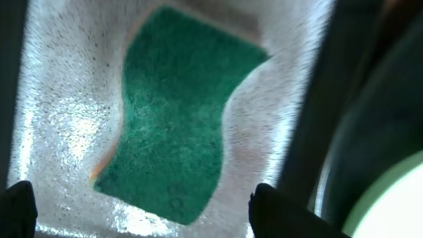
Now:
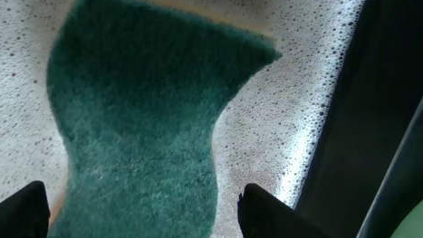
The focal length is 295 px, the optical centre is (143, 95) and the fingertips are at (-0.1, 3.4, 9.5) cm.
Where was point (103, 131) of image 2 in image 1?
[155, 98]
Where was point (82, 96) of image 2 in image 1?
[146, 71]
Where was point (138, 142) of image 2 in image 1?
[178, 105]
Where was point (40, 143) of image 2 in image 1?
[101, 110]
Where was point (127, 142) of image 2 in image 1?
[170, 105]
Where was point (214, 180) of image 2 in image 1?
[222, 146]
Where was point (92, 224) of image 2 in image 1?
[135, 168]
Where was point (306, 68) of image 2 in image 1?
[287, 76]
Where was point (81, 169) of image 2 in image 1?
[133, 126]
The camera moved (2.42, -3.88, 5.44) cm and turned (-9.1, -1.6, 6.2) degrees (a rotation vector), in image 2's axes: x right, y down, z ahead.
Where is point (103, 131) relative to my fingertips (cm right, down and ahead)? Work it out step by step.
Same point in image 1: (155, 98)
Lens distortion: small
Corrected for the turn = (155, 98) rotated by (9.1, 1.6, -6.2) degrees = (161, 49)
Parallax in y = 49 − 131 = -82 px
Pixels from centre = 49 − 95 = -46 px
Depth = (focal length × move down − pixels from centre × move ahead) / parallax = (295 × (-3.88) − (-46) × 5.44) / (-82) = (-1144.6 − (-250.24)) / (-82) = -894.36 / (-82) = 10.9 cm
Right of the camera = (x − centre x) × depth / focal length = (103 − 143) × 10.9 / 295 = -1.5 cm
Down from the camera = (y − centre y) × depth / focal length = (131 − 95) × 10.9 / 295 = 1.3 cm
From the fingertips = (right, down, depth) − fingertips = (-1.5, 1.3, 10.9) − (-0.1, 3.4, 9.5) = (-1.4, -2.1, 1.4) cm
Between the fingers? no
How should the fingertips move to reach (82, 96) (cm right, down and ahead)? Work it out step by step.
Same point in image 1: (146, 71)
Lens distortion: small
Corrected for the turn = (146, 71) rotated by (9.1, 1.6, -6.2) degrees = (149, 22)
Parallax in y = 22 − 96 = -74 px
Pixels from centre = 22 − 95 = -73 px
Depth = (focal length × move down − pixels from centre × move ahead) / parallax = (295 × (-3.88) − (-73) × 5.44) / (-74) = (-1144.6 − (-397.12)) / (-74) = -747.48 / (-74) = 10.1 cm
Right of the camera = (x − centre x) × depth / focal length = (82 − 143) × 10.1 / 295 = -2.1 cm
Down from the camera = (y − centre y) × depth / focal length = (96 − 95) × 10.1 / 295 = 0.0 cm
From the fingertips = (right, down, depth) − fingertips = (-2.1, 0.0, 10.1) − (-0.1, 3.4, 9.5) = (-2.0, -3.4, 0.6) cm
Between the fingers? no
